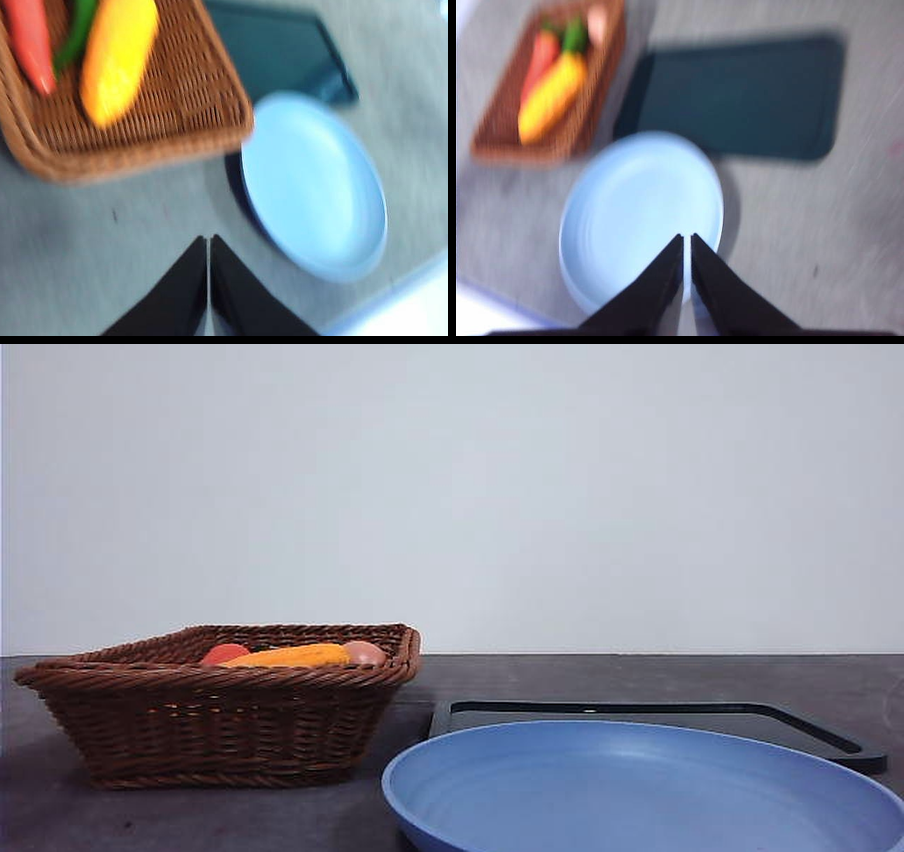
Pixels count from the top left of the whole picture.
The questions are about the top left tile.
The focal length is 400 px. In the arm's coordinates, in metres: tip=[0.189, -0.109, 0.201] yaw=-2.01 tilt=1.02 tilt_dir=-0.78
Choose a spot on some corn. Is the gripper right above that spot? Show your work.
Corn: pixel (117, 53)
Where the gripper would land: (71, 334)
Error right in the image ≈ -0.016 m (measured parallel to the ground, though from here the point appears right of the landing spot)
Error up in the image ≈ 0.188 m
Image right, in the arm's axes = (cos(yaw), sin(yaw)) = (cos(-2.01), sin(-2.01)) = (-0.425, -0.905)
Image up, in the arm's axes = (-sin(yaw), cos(yaw)) = (0.905, -0.425)
Move = error right · image right + error up · image up = -0.016 · (-0.425, -0.905) + 0.188 · (0.905, -0.425) = (0.177, -0.065) m
New position = tip + move = (0.189, -0.109) + (0.177, -0.065) = (0.366, -0.174) m
Distance to move = √(0.177² + (-0.065)²) = 0.189 m
Lined up (within 0.02 m)? 0.189 ≥ 0.02, so no
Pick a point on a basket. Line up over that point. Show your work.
Basket: pixel (211, 93)
Where the gripper would land: (71, 334)
Error right in the image ≈ 0.076 m
Error up in the image ≈ 0.198 m
Image right, in the arm's axes = (cos(yaw), sin(yaw)) = (cos(-2.01), sin(-2.01)) = (-0.425, -0.905)
Image up, in the arm's axes = (-sin(yaw), cos(yaw)) = (0.905, -0.425)
Move = error right · image right + error up · image up = 0.076 · (-0.425, -0.905) + 0.198 · (0.905, -0.425) = (0.147, -0.153) m
New position = tip + move = (0.189, -0.109) + (0.147, -0.153) = (0.336, -0.262) m
Distance to move = √(0.147² + (-0.153)²) = 0.212 m
Lined up before the move (within 0.02 m)? 0.212 ≥ 0.02, so no
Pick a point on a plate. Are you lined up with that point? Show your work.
Plate: pixel (313, 187)
Where the gripper would land: (71, 334)
Error right in the image ≈ 0.236 m
Error up in the image ≈ 0.165 m
Image right, in the arm's axes = (cos(yaw), sin(yaw)) = (cos(-2.01), sin(-2.01)) = (-0.425, -0.905)
Image up, in the arm's axes = (-sin(yaw), cos(yaw)) = (0.905, -0.425)
Move = error right · image right + error up · image up = 0.236 · (-0.425, -0.905) + 0.165 · (0.905, -0.425) = (0.049, -0.284) m
New position = tip + move = (0.189, -0.109) + (0.049, -0.284) = (0.238, -0.393) m
Distance to move = √(0.049² + (-0.284)²) = 0.288 m
Lined up (within 0.02 m)? 0.288 ≥ 0.02, so no
